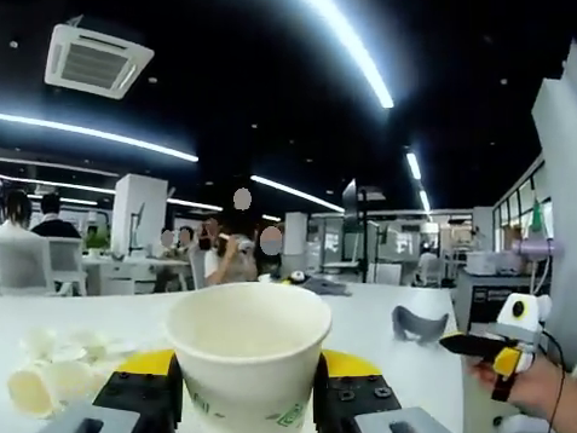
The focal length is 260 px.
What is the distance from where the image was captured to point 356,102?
8.867 feet

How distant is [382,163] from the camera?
427.2 cm

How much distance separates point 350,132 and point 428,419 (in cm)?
364.4

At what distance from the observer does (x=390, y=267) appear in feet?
14.19

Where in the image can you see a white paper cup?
(248,357)

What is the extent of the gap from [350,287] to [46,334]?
1.58 meters

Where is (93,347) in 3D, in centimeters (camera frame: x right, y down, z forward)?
(-26.1, 17.7, 23.9)

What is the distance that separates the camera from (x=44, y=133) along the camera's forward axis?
8.281ft

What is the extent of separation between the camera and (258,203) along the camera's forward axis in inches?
222.60

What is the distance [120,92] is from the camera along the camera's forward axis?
1927 millimetres

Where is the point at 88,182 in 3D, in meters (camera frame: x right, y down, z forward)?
(-4.383, -0.878, 4.402)

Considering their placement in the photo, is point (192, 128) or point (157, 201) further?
point (157, 201)

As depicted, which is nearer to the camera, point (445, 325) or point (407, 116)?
point (445, 325)

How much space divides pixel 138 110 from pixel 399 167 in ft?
14.03

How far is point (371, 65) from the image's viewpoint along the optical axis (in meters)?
1.88

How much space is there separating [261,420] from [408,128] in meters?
3.69

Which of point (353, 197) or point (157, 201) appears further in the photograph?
point (157, 201)

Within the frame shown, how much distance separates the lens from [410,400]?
298 millimetres
